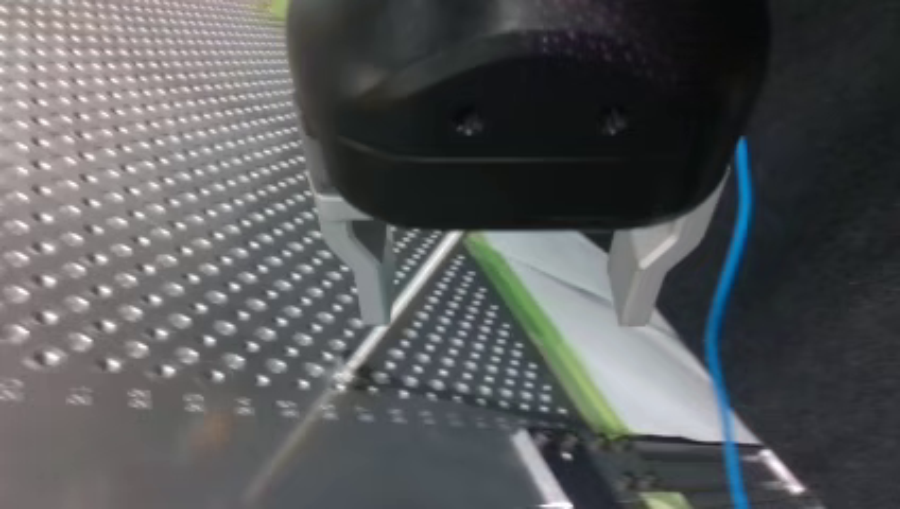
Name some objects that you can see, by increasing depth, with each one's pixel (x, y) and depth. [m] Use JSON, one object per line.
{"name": "green tape strip", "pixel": [533, 319], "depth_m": 0.521}
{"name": "white paper sheet", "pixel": [646, 374], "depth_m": 0.594}

